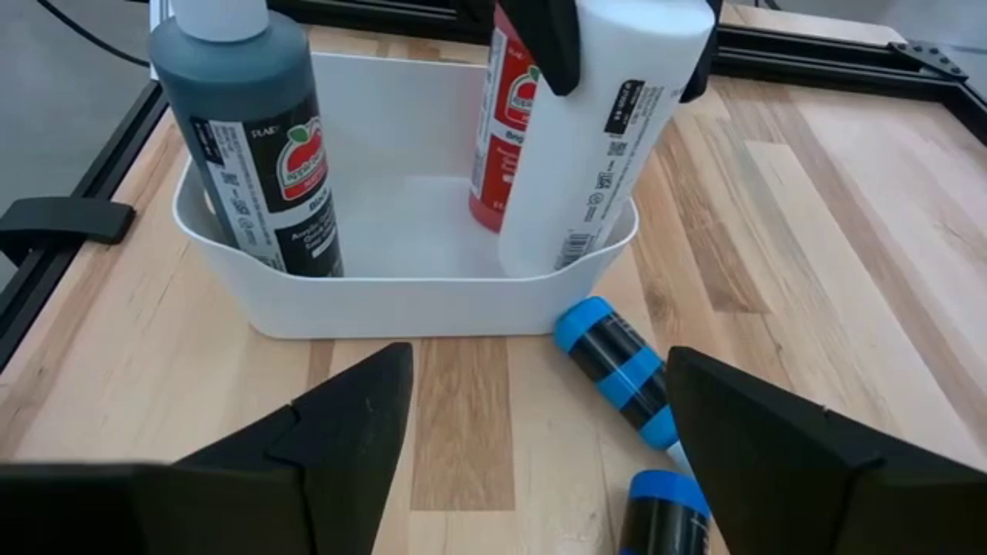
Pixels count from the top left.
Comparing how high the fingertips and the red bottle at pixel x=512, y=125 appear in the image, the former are lower.
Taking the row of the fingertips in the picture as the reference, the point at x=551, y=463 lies below it.
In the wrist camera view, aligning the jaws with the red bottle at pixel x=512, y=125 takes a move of 0.0 inches to the left and 1.5 inches up.
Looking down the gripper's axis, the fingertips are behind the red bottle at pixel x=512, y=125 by 6.8 inches.
